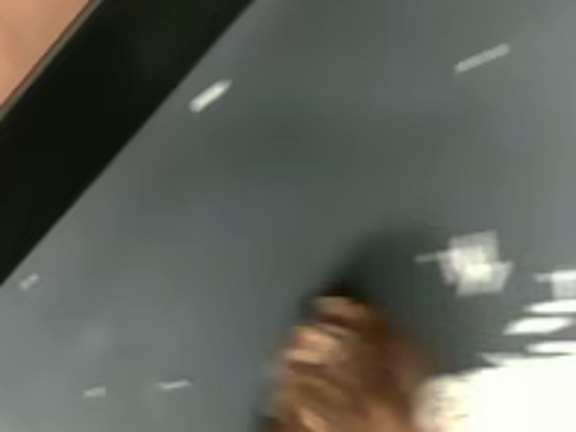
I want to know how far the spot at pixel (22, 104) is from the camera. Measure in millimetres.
about 150 millimetres
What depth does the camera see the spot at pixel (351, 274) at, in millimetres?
about 175 millimetres
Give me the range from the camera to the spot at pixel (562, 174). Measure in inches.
about 7 inches
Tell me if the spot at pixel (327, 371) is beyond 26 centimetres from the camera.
no
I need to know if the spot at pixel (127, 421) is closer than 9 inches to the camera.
yes
